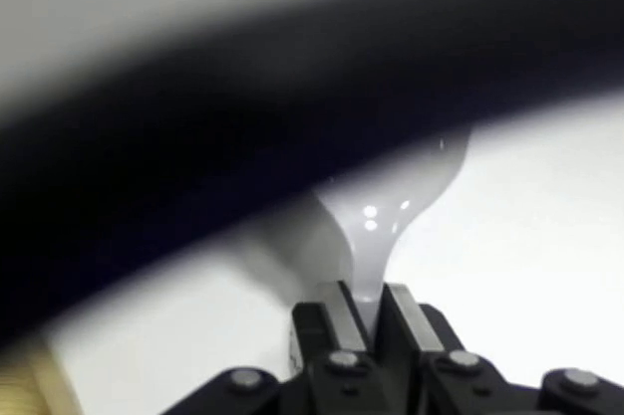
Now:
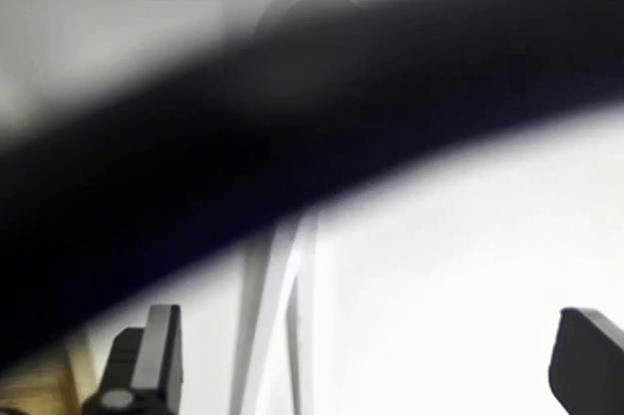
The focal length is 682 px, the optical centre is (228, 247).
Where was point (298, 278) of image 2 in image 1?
hidden
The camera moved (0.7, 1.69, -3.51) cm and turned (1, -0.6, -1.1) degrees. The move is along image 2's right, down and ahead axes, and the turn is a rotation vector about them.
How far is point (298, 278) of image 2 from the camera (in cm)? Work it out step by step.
In image 1: hidden, so can't triangulate
Depth by eye ≈ 21.5 cm
